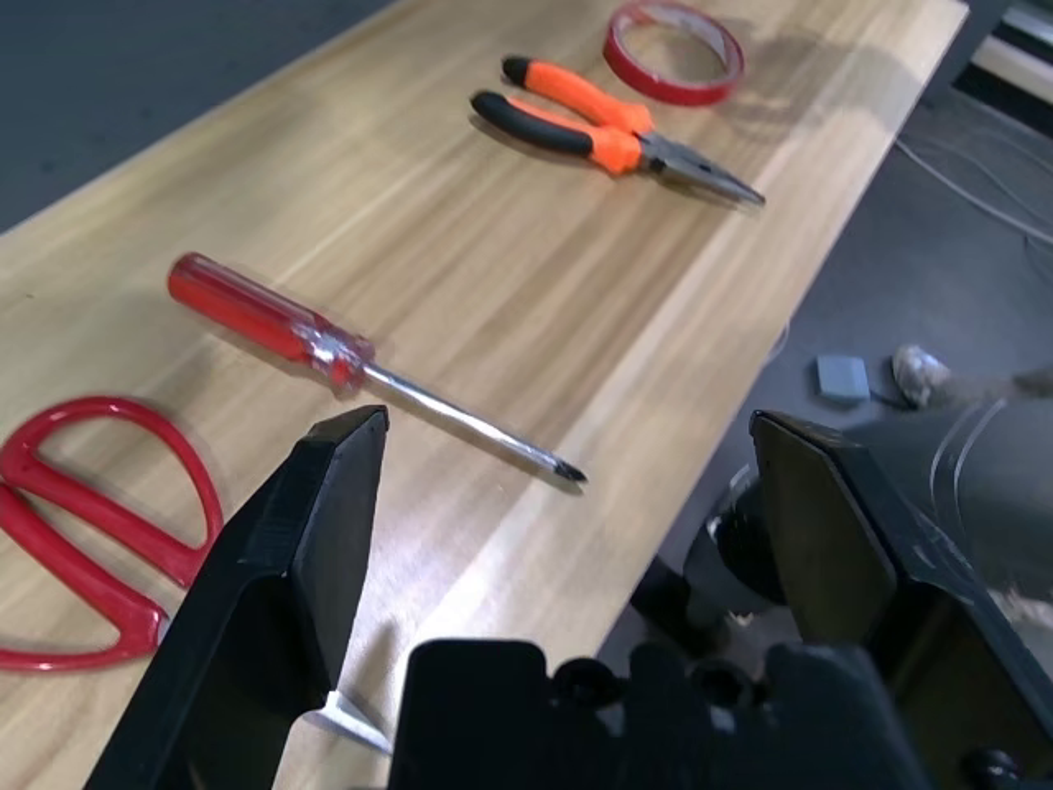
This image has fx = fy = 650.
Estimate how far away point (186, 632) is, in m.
0.071
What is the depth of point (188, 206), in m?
0.290
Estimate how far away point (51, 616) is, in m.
0.203
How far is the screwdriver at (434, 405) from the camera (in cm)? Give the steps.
Real span ≈ 17.8 cm
Edges: (173, 270), (583, 482)
Span in the image = sqrt((583 - 173)^2 + (482 - 270)^2) = 462 px
Depth = focal length * real span / span in the image = 650 * 17.8 / 462 = 25.0 cm
